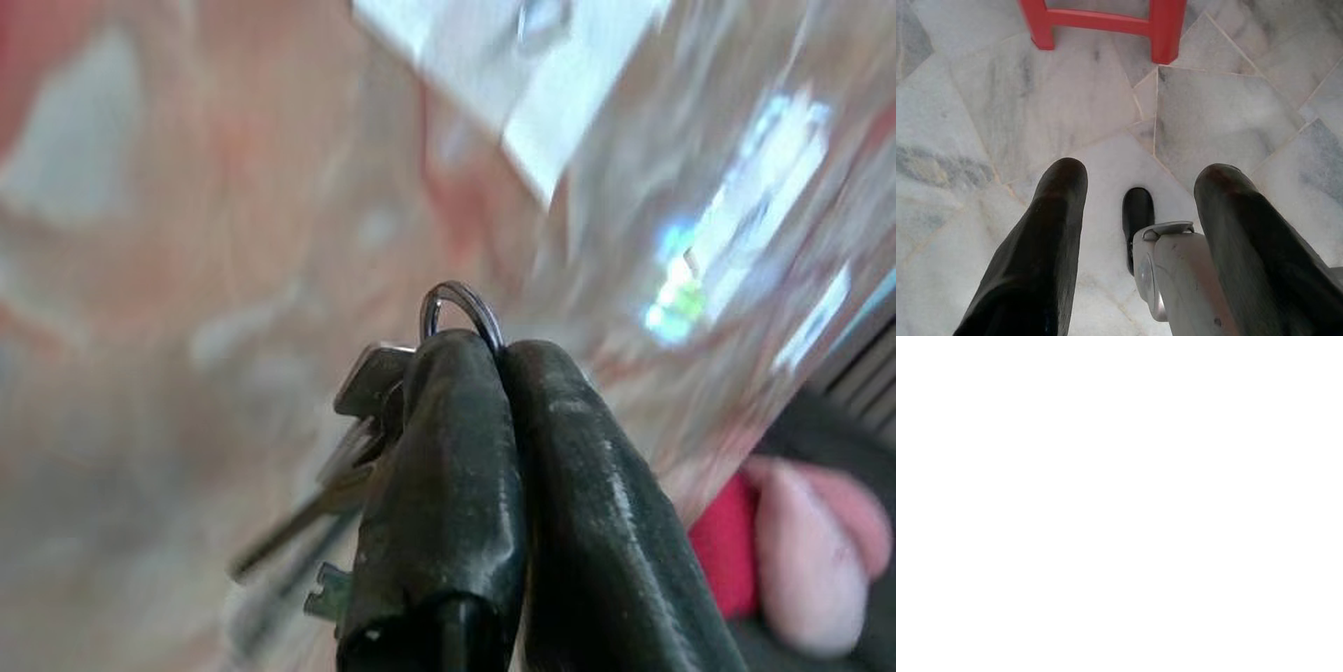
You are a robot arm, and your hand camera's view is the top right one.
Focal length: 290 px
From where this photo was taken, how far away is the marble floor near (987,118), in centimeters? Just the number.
67.9

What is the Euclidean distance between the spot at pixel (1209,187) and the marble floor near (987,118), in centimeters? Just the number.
69.1

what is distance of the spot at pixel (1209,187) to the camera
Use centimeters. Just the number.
9.4

